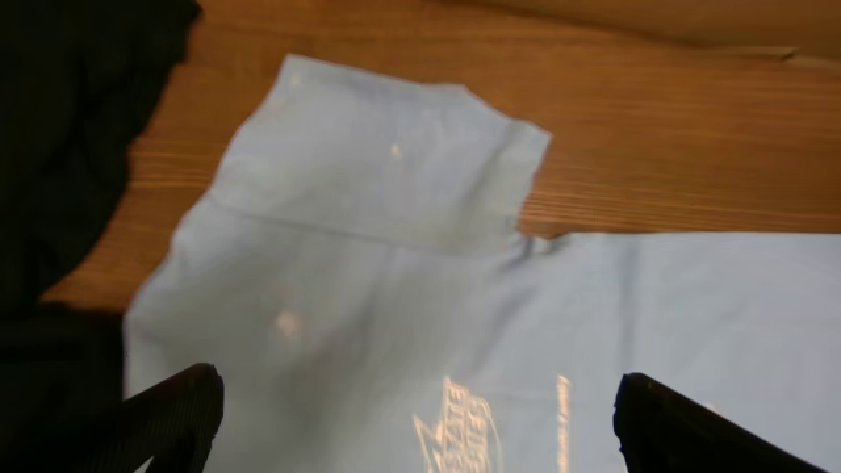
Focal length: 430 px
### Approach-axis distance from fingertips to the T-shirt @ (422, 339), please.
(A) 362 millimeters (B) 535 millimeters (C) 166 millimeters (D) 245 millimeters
C

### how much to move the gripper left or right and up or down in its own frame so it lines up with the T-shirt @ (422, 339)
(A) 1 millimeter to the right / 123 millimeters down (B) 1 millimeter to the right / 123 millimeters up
A

